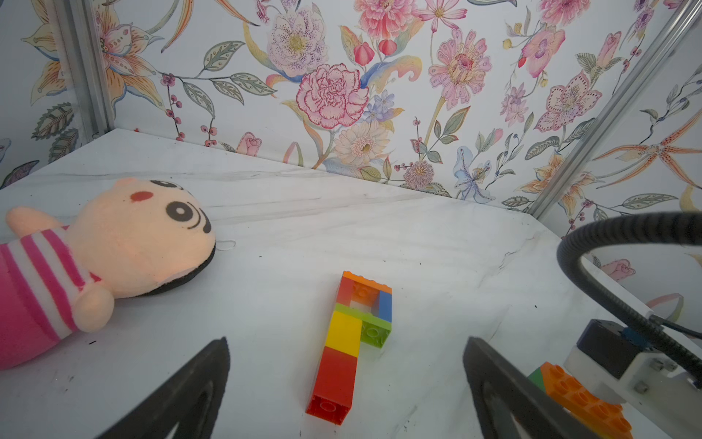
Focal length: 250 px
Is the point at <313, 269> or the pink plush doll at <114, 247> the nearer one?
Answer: pink plush doll at <114, 247>
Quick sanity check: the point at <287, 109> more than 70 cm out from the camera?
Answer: no
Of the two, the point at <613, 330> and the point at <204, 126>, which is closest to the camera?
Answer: point at <613, 330>
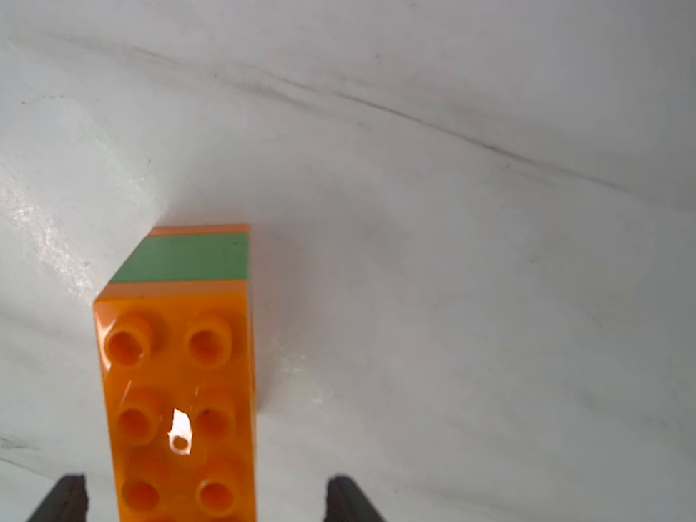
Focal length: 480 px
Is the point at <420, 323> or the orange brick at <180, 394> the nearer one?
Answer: orange brick at <180, 394>
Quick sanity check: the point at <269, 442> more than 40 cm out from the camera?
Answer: no
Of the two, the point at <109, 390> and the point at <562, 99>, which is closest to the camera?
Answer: point at <109, 390>
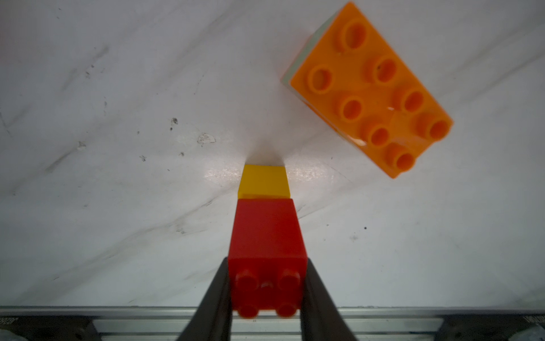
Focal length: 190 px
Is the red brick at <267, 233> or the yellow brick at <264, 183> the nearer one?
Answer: red brick
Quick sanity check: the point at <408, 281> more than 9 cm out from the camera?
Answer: yes
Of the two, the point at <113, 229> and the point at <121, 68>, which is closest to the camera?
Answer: point at <121, 68>
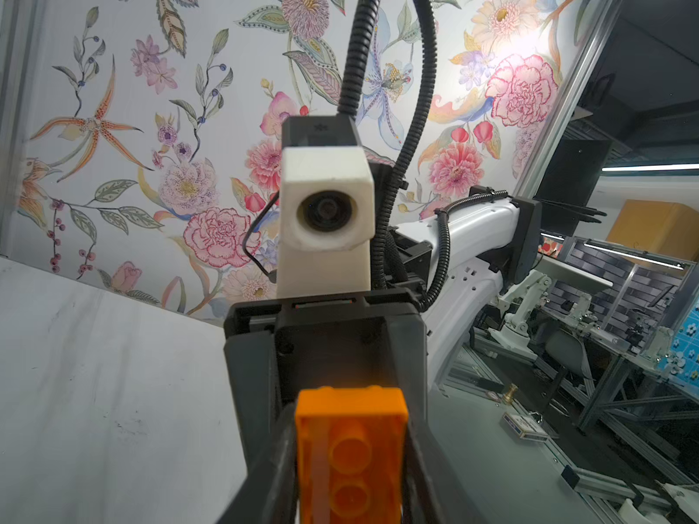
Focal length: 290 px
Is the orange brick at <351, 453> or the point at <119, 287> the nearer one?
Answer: orange brick at <351, 453>
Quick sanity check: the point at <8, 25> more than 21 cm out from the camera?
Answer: yes
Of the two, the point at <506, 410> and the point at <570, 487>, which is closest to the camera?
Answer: point at <570, 487>
